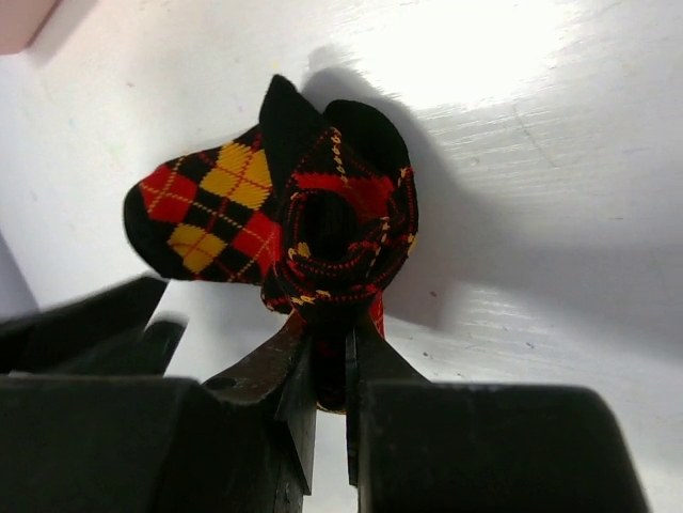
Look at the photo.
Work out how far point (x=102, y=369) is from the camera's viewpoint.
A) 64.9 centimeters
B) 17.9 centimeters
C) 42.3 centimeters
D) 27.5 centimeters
B) 17.9 centimeters
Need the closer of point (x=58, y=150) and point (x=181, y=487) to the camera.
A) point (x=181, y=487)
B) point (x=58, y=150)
A) point (x=181, y=487)
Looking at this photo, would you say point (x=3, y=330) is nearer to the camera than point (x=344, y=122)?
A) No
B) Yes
A) No
